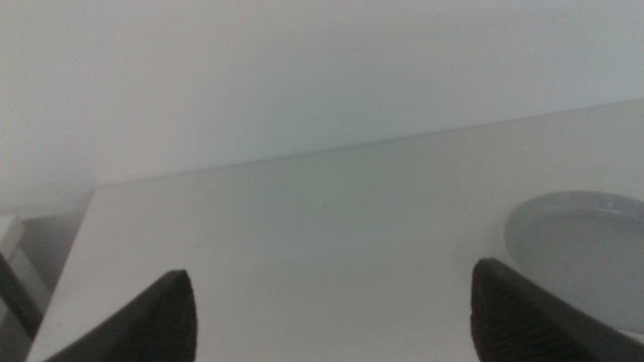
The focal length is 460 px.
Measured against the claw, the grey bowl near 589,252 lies right.
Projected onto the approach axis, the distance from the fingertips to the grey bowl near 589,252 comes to 0.29 meters.
